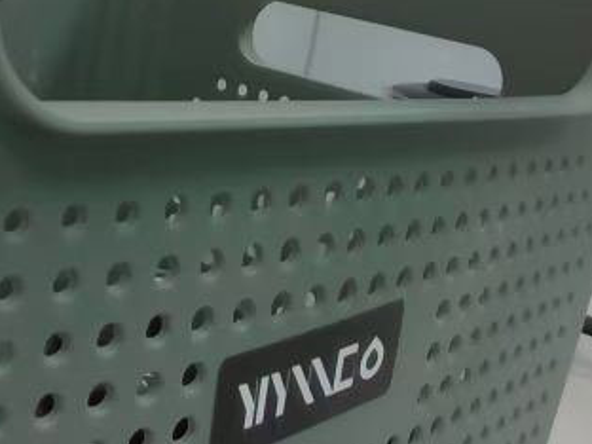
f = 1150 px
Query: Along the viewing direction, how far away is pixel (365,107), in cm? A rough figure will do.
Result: Somewhere near 21 cm.
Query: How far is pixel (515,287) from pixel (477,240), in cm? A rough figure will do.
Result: It comes to 3 cm.
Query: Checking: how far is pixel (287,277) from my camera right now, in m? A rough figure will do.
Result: 0.21 m.
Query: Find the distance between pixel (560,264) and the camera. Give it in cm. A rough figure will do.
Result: Its depth is about 32 cm.
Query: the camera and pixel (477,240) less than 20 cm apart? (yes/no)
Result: no
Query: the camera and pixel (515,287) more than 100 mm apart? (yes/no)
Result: yes
